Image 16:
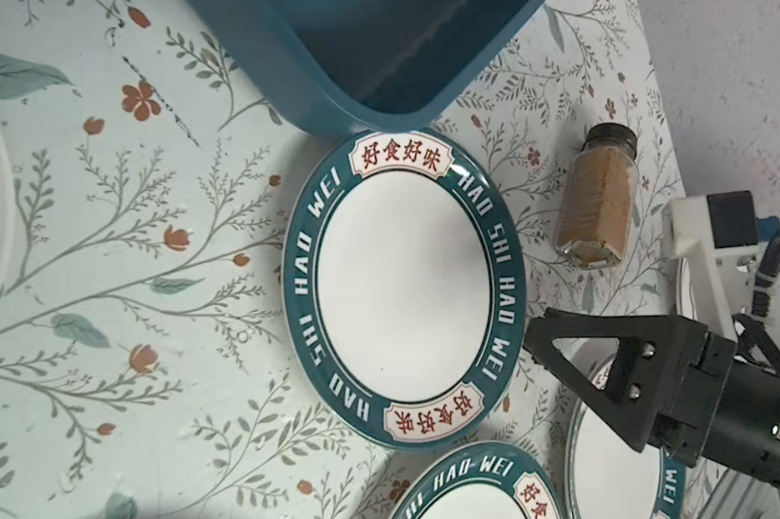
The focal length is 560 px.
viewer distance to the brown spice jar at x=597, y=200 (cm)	43
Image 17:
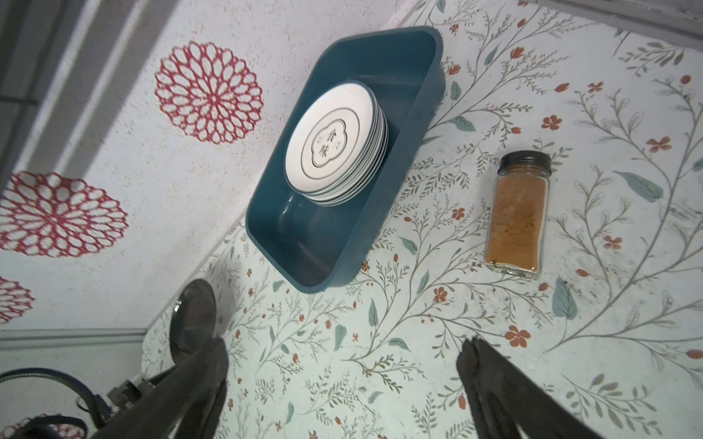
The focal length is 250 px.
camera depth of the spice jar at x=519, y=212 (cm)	22
